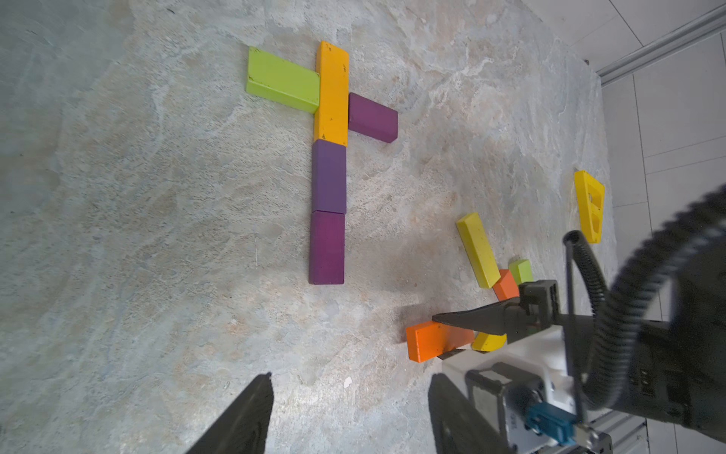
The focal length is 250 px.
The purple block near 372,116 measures 3.2 cm across.
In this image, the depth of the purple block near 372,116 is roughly 25.2 cm.
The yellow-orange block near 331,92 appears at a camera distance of 23.2 cm.
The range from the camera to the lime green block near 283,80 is 21.0 cm.
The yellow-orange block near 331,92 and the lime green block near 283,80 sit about 4.4 cm from each other.
